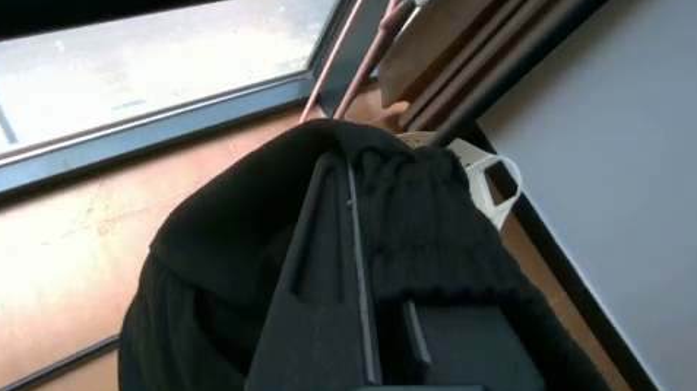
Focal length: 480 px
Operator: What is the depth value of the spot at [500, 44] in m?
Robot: About 1.22 metres
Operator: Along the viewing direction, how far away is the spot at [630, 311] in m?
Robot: About 1.50 metres
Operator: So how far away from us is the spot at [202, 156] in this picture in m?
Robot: About 1.43 metres
